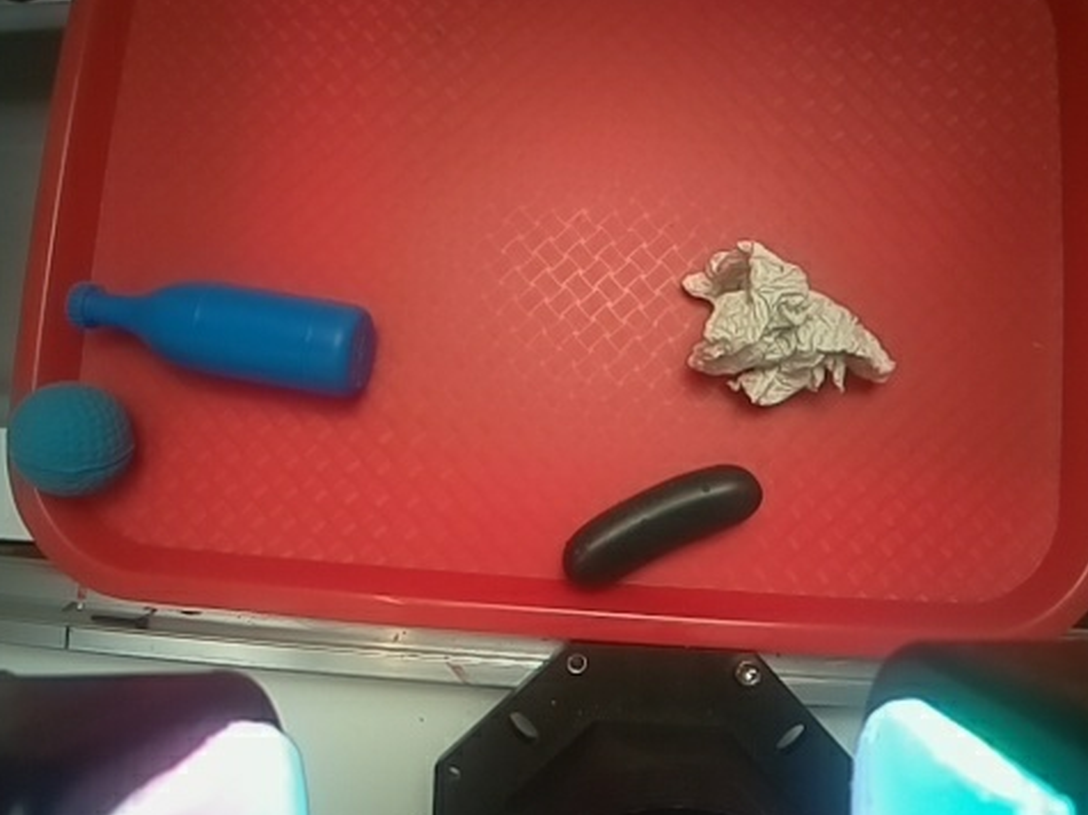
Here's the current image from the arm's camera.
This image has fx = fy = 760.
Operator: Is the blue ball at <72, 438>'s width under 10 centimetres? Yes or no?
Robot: Yes
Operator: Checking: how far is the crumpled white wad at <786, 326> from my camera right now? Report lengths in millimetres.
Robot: Somewhere near 266 millimetres.
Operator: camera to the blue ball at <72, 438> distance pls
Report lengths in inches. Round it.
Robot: The blue ball at <72, 438> sits about 10 inches away.
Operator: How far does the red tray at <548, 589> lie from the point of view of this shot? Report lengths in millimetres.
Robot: It's 274 millimetres away.
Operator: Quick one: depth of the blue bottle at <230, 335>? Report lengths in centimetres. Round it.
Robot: 26 centimetres, roughly.
